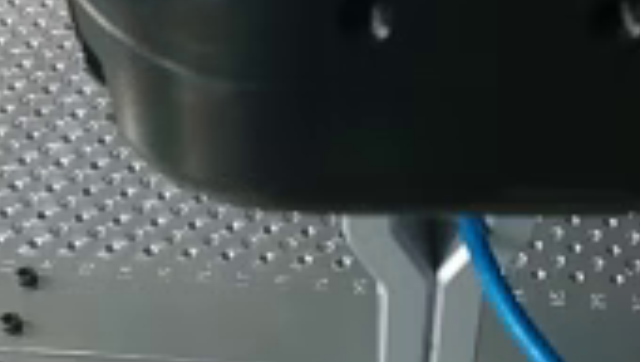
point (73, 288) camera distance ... 22 inches
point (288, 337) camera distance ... 22 inches
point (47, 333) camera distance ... 22 inches
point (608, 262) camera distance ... 23 inches
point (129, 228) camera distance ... 24 inches
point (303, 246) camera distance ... 23 inches
